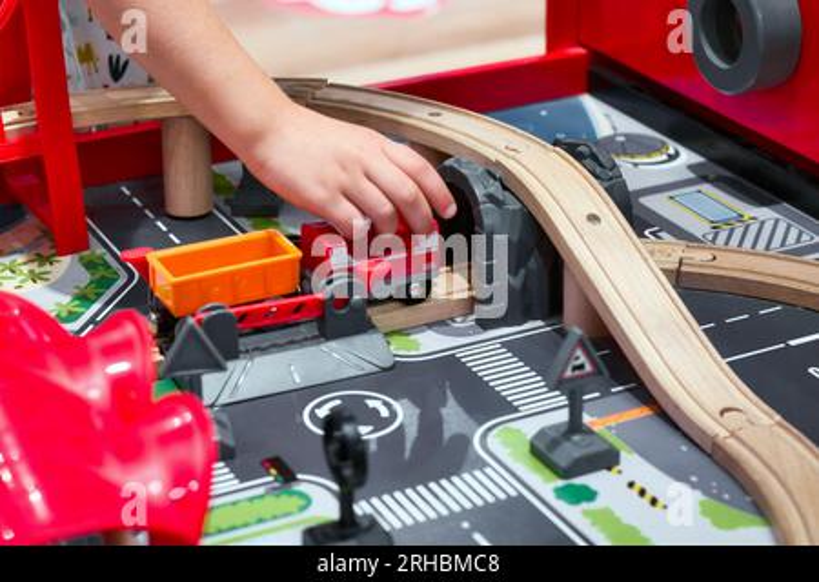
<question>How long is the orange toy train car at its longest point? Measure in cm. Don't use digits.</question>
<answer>eight centimetres</answer>
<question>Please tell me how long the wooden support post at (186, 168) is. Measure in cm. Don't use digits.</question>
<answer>six centimetres</answer>
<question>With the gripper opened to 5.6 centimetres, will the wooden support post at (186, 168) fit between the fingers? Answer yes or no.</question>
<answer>yes</answer>
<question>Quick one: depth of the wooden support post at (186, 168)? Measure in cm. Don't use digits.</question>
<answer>one hundred thirty-six centimetres</answer>
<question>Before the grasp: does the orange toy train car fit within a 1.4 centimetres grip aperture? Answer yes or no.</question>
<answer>no</answer>
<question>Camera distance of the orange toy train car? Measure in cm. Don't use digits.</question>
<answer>one hundred eighteen centimetres</answer>
